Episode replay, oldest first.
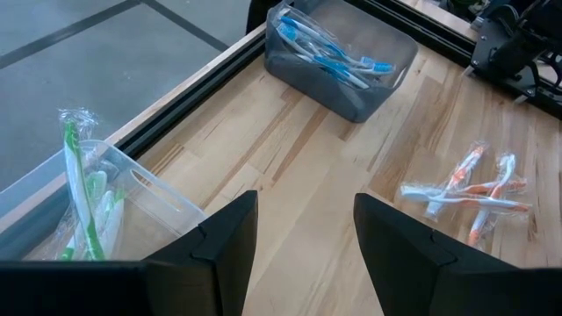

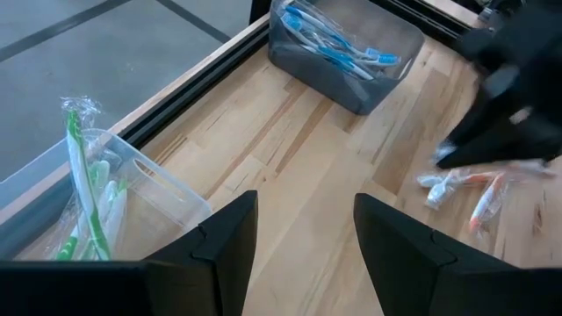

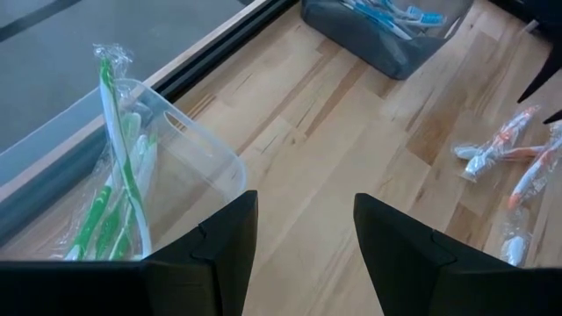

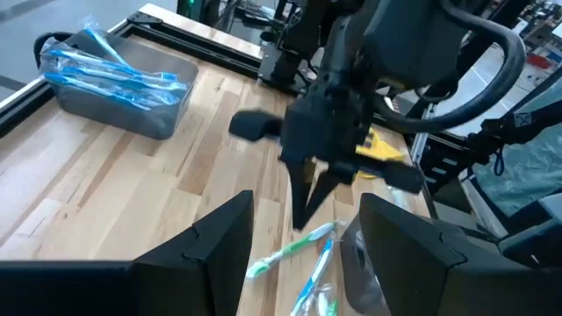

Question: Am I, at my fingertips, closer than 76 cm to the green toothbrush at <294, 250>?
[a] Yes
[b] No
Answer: [a] Yes

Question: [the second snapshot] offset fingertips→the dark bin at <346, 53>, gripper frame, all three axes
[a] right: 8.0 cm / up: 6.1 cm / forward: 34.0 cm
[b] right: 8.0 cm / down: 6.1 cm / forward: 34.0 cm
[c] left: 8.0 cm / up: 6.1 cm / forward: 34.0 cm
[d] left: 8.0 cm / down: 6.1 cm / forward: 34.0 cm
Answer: [a] right: 8.0 cm / up: 6.1 cm / forward: 34.0 cm

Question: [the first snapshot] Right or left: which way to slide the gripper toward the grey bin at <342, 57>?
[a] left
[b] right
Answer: [b] right

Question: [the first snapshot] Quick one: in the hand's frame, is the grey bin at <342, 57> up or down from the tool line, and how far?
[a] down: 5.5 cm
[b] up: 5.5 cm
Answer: [b] up: 5.5 cm

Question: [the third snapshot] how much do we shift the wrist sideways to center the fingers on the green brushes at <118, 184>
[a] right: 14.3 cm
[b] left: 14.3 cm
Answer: [b] left: 14.3 cm

